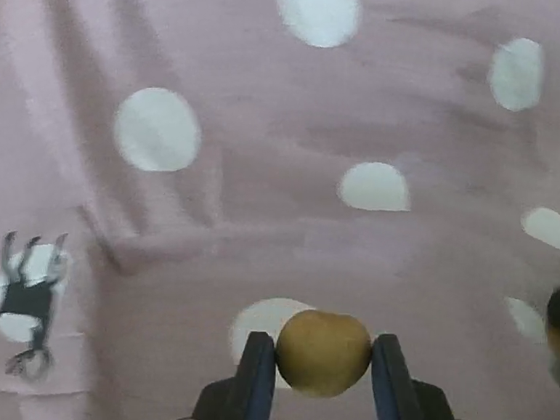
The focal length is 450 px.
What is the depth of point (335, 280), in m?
0.330
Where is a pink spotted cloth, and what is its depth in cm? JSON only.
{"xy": [253, 66], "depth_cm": 32.6}
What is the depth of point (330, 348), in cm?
11.6
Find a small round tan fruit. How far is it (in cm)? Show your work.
Pixel: (325, 353)
Endpoints: (317, 397), (329, 312)
Apparent span = √((329 − 317)² + (397 − 312)²) = 86 px
True span ≈ 2.4 cm
Distance = focal length × true span ÷ apparent span = 450 × 2.4 ÷ 86 = 12.6 cm
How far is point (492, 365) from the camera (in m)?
0.287
